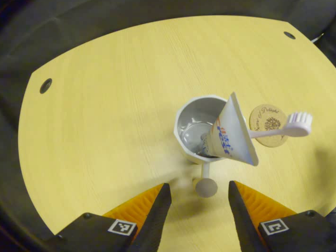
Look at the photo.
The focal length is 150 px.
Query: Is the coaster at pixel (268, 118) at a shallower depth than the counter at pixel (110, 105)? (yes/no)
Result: yes
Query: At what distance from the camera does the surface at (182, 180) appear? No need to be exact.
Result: 24 cm
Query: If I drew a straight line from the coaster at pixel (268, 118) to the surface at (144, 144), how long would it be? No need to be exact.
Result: 24 cm
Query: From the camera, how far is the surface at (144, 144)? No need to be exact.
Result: 27 cm
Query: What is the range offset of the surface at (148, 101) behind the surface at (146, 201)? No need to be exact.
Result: 19 cm
